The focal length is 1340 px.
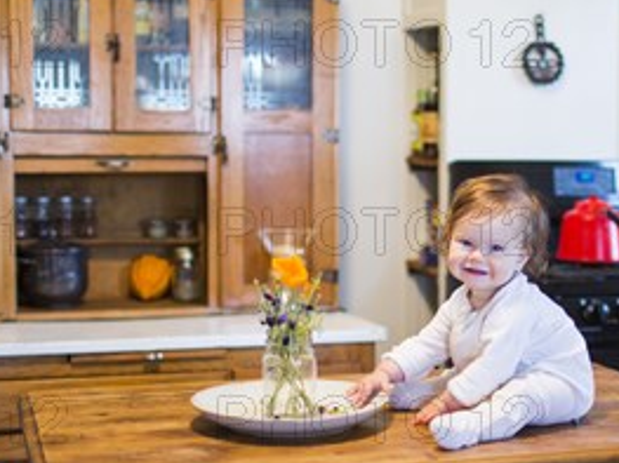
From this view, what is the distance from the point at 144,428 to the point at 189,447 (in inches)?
6.0

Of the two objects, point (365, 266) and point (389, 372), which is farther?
point (365, 266)

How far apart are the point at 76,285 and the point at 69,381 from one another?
1.63 ft

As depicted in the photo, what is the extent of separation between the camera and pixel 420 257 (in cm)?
417

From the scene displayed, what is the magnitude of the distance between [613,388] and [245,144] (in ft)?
5.18

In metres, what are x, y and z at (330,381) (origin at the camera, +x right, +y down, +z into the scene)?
(0.04, 0.27, 2.38)

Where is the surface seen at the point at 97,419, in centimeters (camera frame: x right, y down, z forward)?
(-35, 31, 224)

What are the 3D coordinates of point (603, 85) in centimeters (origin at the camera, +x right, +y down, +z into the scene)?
(87, -44, 395)

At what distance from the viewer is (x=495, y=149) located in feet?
12.7

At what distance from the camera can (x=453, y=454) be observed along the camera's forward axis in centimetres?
198

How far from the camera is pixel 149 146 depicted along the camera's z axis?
370 cm

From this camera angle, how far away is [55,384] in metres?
3.36

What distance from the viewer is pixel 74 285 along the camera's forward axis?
3.80 metres

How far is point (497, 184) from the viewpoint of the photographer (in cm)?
218

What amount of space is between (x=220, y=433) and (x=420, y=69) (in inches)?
88.0

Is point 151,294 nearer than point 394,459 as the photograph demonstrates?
No

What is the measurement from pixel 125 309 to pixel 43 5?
2.78 ft

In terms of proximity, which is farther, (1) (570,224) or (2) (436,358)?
(1) (570,224)

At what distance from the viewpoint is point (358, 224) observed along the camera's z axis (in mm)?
4184

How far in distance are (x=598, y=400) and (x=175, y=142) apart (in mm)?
1697

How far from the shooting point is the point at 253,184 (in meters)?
3.78
